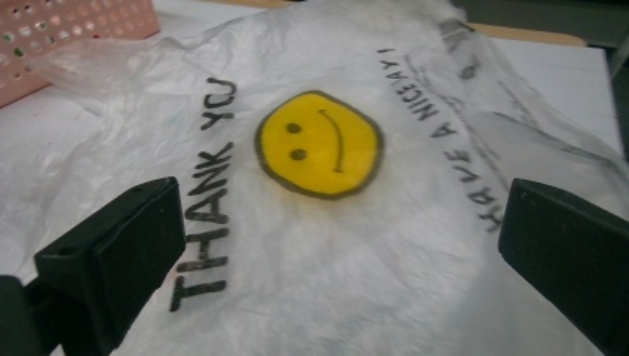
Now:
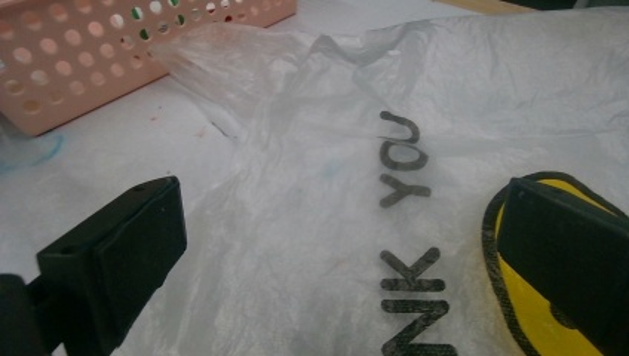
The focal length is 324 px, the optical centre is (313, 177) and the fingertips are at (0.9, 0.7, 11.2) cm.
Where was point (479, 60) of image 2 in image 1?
[274, 36]
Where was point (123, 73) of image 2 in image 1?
[4, 85]
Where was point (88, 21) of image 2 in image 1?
out of view
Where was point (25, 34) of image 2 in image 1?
out of view
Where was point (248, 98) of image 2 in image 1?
[111, 86]
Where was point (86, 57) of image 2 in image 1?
out of view
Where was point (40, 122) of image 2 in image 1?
out of view
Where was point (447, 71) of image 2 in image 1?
[254, 47]
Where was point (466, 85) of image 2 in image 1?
[266, 53]
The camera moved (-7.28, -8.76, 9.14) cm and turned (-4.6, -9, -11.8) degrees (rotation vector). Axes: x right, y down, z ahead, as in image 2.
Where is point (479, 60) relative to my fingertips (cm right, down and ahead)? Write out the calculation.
In image 1: (274, 36)
Lens distortion: small
With the camera's turn undone = (274, 36) rotated by (4.6, 9, 11.8) degrees = (358, 4)
Disparity in x = 358 − 479 = -121 px
Pixels from centre = 358 − 313 = 45 px
Depth = (focal length × move right − pixels from centre × move ahead) ÷ disparity = (324 × (-7.28) − 45 × 9.14) ÷ (-121) = (-2358.72 − 411.3) ÷ (-121) = -2770.02 ÷ (-121) = 22.9 cm
Right of the camera ≈ 11.9 cm
Down from the camera ≈ -8.4 cm
From the fingertips = (right, down, depth) − fingertips = (11.9, -8.4, 22.9) − (0.9, 0.7, 11.2) = (11.0, -9.1, 11.7) cm
Between the fingers? no
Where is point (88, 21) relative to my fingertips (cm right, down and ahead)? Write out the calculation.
In image 1: out of view, so can't triangulate
Depth ≈ 20.8 cm
Right of the camera ≈ -14.7 cm
Down from the camera ≈ -10.2 cm
From the fingertips = (right, down, depth) − fingertips = (-14.7, -10.2, 20.8) − (0.9, 0.7, 11.2) = (-15.6, -10.9, 9.6) cm
Between the fingers? no
